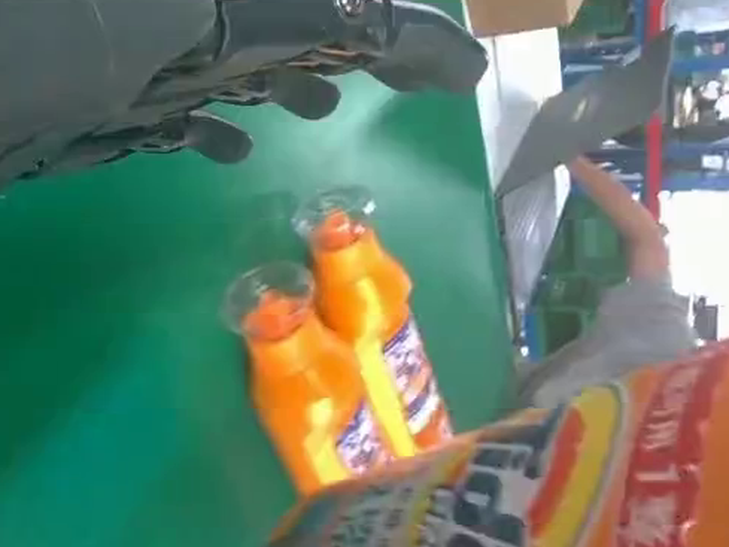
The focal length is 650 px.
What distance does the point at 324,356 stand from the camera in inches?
17.12

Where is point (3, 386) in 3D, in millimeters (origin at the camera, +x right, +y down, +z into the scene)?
(-163, 51, 280)

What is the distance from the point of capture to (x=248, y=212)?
443 millimetres

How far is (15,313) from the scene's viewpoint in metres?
0.286

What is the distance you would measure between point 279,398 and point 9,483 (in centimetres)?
17.6

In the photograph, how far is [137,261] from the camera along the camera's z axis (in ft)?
1.157

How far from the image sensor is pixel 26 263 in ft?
0.956

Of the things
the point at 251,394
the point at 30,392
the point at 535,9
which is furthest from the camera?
the point at 535,9

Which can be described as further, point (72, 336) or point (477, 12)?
point (477, 12)

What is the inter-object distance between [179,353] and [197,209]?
9.0cm

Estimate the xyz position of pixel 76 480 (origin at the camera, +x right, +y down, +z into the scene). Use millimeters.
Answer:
(-144, 104, 314)

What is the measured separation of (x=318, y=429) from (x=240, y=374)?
0.064 meters

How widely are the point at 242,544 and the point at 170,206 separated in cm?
23.1

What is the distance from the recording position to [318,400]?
42.9cm

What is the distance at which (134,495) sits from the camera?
348mm

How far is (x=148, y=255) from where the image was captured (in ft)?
1.182

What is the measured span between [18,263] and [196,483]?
0.178 meters

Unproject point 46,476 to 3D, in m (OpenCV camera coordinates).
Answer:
(-0.152, 0.097, 0.299)

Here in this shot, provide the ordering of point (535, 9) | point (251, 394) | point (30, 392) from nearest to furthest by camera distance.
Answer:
point (30, 392) < point (251, 394) < point (535, 9)

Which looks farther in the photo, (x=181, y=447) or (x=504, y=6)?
(x=504, y=6)

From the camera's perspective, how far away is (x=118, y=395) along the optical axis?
0.340 metres

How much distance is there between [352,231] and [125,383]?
20.9 centimetres

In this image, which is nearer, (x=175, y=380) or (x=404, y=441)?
(x=175, y=380)
